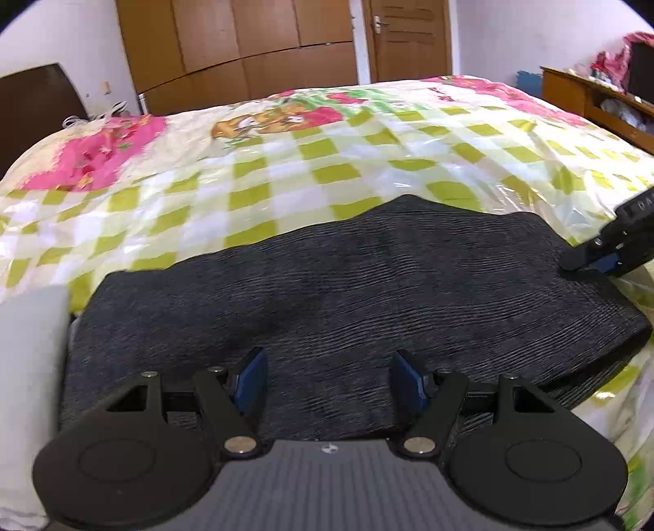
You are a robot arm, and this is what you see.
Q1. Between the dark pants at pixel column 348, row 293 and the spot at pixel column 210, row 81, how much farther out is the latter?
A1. About 149.2 centimeters.

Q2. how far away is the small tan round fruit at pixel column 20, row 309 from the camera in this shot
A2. The camera can't see the small tan round fruit from here.

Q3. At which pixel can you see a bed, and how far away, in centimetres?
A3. column 327, row 163, 39.7 centimeters

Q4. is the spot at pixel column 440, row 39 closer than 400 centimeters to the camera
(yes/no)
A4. Yes.

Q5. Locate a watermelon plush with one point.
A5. I can't find the watermelon plush in this picture.

